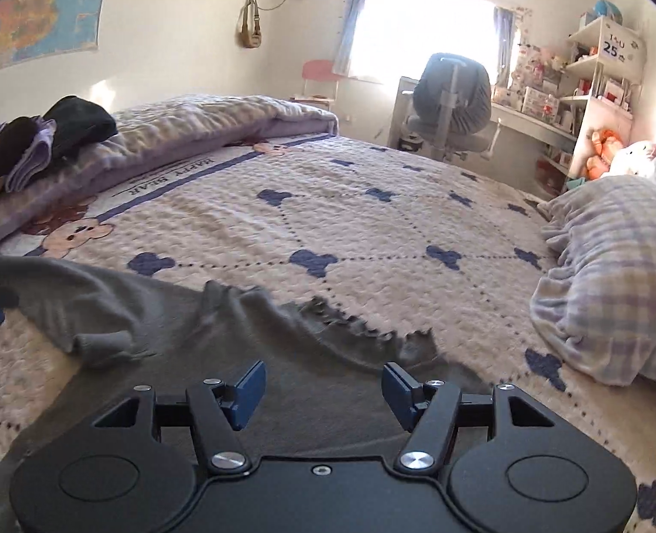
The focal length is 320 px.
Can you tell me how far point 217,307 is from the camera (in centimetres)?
29.4

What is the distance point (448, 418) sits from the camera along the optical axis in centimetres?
6.9

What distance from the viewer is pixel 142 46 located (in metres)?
1.40

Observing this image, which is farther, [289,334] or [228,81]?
[228,81]

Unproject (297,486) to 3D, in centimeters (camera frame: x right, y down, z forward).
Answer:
(-0.6, 3.9, 4.8)

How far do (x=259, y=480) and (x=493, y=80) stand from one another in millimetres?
2635

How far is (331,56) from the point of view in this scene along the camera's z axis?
2.25 metres

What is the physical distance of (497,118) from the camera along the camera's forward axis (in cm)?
154.5

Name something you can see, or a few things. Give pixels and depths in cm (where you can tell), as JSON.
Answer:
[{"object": "bed cover", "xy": [365, 231], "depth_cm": 51.4}, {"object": "desk chair", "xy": [455, 106], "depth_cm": 127.9}, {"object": "rolled duvet", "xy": [185, 124], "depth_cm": 67.0}, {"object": "ruffled collar", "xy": [357, 333], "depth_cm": 29.3}, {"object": "plaid pillow", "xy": [609, 269]}]

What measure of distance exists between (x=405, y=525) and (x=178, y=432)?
183mm

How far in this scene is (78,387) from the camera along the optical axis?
0.20 metres

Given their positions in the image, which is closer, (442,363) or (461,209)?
(442,363)

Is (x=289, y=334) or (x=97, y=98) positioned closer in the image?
(x=289, y=334)

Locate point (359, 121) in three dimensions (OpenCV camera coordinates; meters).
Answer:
(0.259, -1.189, 2.441)

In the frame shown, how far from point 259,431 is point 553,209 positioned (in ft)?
2.86

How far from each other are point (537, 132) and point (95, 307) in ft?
7.90

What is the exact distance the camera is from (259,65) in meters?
2.43

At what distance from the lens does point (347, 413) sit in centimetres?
22.5
